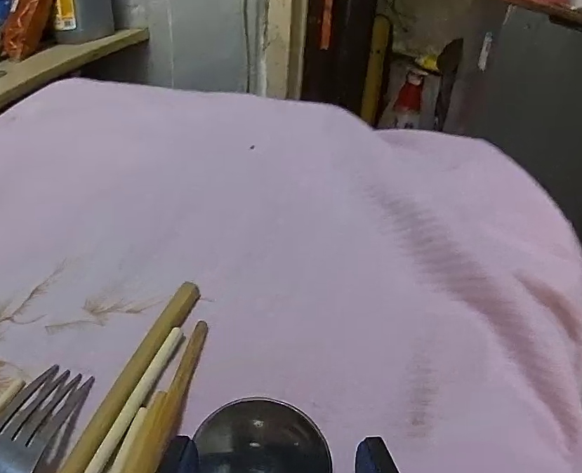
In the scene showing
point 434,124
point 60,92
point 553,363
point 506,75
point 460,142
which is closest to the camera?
point 553,363

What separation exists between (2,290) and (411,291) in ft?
0.620

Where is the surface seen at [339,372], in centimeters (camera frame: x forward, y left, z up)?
(14.8, -1.8, -4.8)

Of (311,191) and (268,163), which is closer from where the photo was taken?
(311,191)

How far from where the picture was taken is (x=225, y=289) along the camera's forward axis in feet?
0.584

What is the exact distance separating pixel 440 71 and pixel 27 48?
135.6 cm

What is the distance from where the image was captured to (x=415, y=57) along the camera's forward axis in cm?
166.3

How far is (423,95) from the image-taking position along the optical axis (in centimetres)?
149.6

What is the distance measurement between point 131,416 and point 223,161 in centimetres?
16.7

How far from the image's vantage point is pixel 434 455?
0.122m

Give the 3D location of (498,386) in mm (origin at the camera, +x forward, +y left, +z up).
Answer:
(144, -80, -53)

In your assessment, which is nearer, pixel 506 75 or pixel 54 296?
pixel 54 296

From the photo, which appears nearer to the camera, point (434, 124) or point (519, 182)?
point (519, 182)

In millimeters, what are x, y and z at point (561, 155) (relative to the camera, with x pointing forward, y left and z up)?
(877, -635, 229)

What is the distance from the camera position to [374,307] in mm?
173

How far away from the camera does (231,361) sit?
0.492 feet

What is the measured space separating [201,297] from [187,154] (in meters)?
0.122

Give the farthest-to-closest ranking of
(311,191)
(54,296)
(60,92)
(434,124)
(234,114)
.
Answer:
1. (434,124)
2. (60,92)
3. (234,114)
4. (311,191)
5. (54,296)

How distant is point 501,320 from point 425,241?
5.4 centimetres

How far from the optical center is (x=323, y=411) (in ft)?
0.444

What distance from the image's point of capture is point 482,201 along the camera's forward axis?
0.224 metres

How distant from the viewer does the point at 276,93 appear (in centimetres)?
69.1

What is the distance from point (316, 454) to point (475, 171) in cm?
20.1
